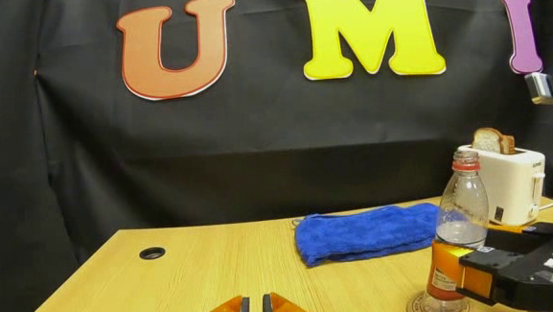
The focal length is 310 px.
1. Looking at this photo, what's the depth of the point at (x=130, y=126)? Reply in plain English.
Measured from the camera, the point at (x=130, y=126) is 66.3 cm away.
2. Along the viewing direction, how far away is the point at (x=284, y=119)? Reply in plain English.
The camera sees the point at (x=284, y=119) at a depth of 65.7 cm.
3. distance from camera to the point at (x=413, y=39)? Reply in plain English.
The distance between the lens and the point at (x=413, y=39) is 61.8 cm.
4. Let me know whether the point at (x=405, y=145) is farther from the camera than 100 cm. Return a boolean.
false
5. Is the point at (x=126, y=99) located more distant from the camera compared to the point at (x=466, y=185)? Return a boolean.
true
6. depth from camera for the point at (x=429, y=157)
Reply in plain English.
From where the picture was taken, the point at (x=429, y=157) is about 66.6 cm away.
